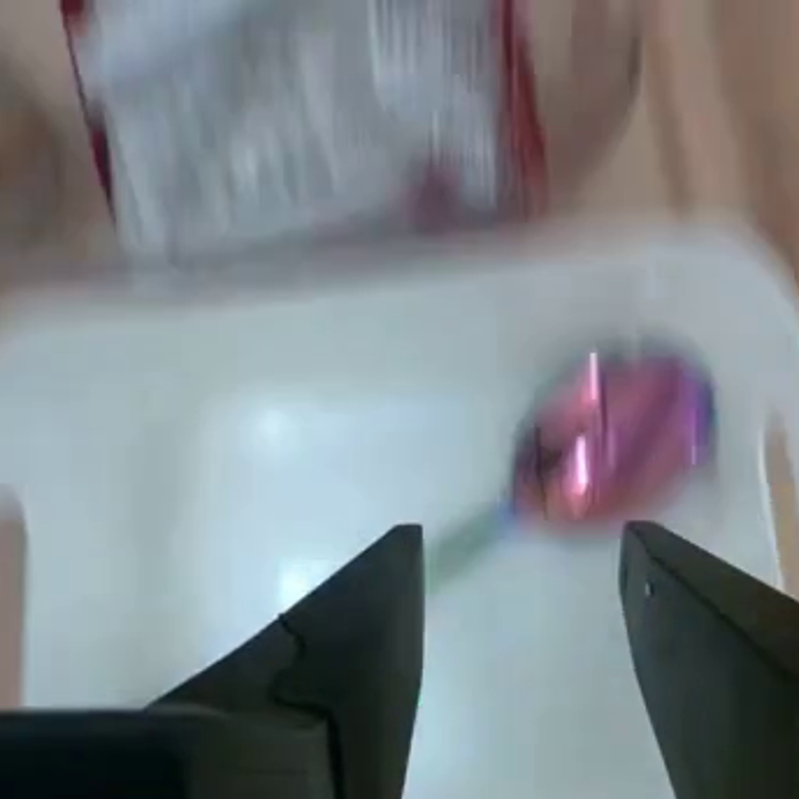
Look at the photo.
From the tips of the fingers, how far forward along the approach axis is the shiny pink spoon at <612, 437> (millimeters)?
103 millimeters.
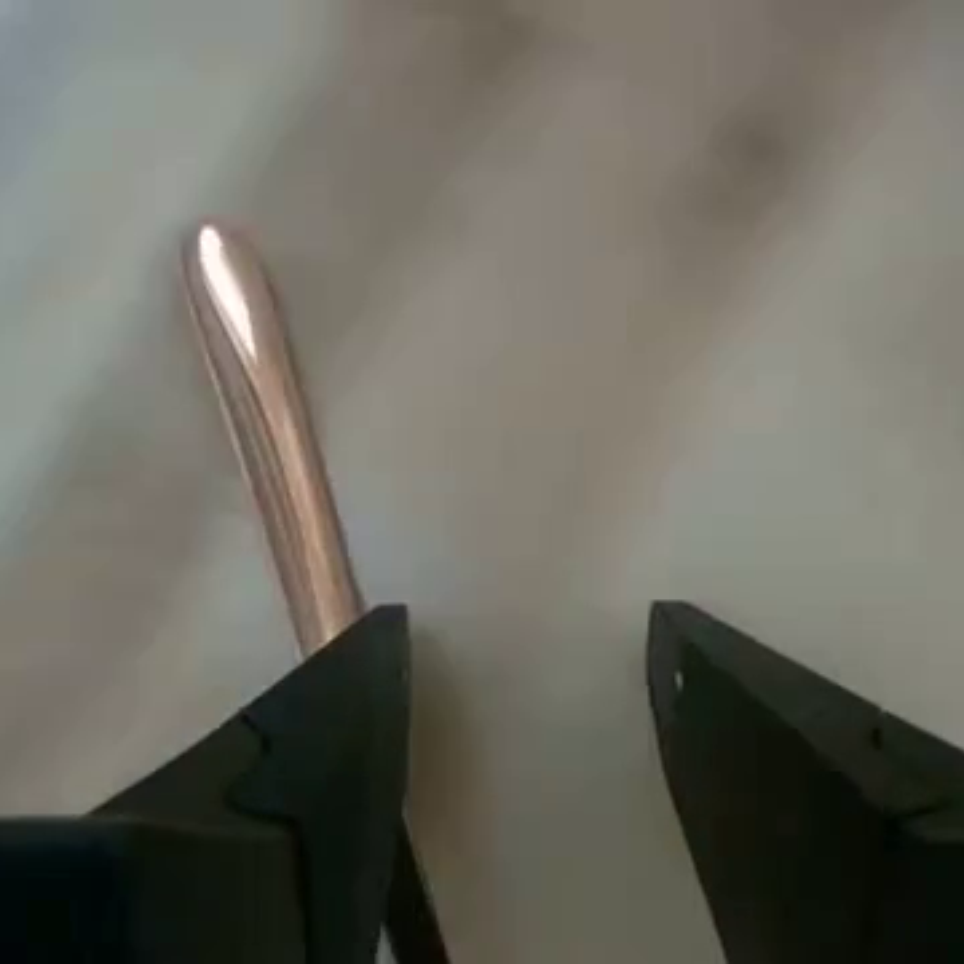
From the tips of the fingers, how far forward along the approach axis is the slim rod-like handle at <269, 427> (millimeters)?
24 millimeters.
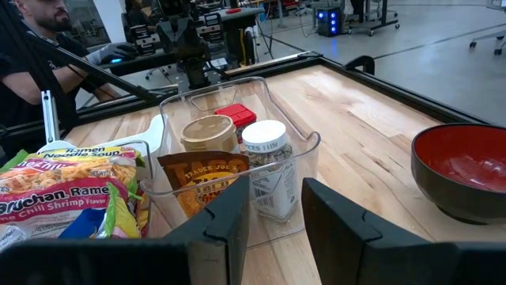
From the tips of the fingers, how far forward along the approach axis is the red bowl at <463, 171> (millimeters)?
141 millimeters.
